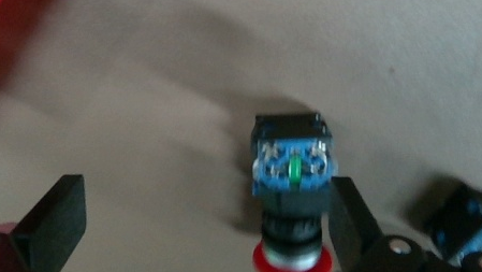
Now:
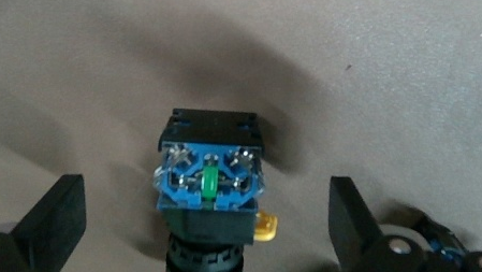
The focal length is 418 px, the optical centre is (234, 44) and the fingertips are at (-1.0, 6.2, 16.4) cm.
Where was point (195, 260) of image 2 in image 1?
[287, 229]
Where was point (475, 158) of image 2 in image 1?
out of view
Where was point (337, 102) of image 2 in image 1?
[385, 98]
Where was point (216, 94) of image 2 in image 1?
[288, 100]
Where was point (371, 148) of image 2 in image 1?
[415, 133]
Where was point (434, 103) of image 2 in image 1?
[463, 93]
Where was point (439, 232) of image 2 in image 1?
[477, 196]
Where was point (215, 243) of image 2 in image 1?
[301, 216]
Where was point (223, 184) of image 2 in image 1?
[305, 171]
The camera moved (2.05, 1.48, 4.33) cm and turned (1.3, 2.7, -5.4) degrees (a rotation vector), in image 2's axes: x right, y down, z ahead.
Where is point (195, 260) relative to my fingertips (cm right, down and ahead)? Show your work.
In image 1: (287, 229)
Lens distortion: small
Without the rotation = (287, 229) rotated by (-1.3, -2.7, 5.4) degrees = (249, 243)
Disparity in x = 249 − 195 = 54 px
Pixels from centre = 249 − 234 = 15 px
Depth = (focal length × move right − pixels from centre × move ahead) ÷ disparity = (418 × 2.05 − 15 × 4.33) ÷ 54 = (856.9 − 64.95) ÷ 54 = 791.95 ÷ 54 = 14.7 cm
Right of the camera = (x − centre x) × depth ÷ focal length = (195 − 234) × 14.7 ÷ 418 = -1.4 cm
Down from the camera = (y − centre y) × depth ÷ focal length = (260 − 44) × 14.7 ÷ 418 = 7.6 cm
Offset = (right, down, depth) − fingertips = (-1.4, 7.6, 14.7) − (-1.0, 6.2, 16.4) = (-0.4, 1.4, -1.7) cm
Between the fingers? maybe
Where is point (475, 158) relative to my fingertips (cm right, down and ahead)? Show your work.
In image 1: out of view, so can't triangulate
Depth by eye ≈ 16.9 cm
Right of the camera ≈ 9.9 cm
Down from the camera ≈ 4.7 cm
Offset = (right, down, depth) − fingertips = (9.9, 4.7, 16.9) − (-1.0, 6.2, 16.4) = (10.9, -1.5, 0.5) cm
Between the fingers? no
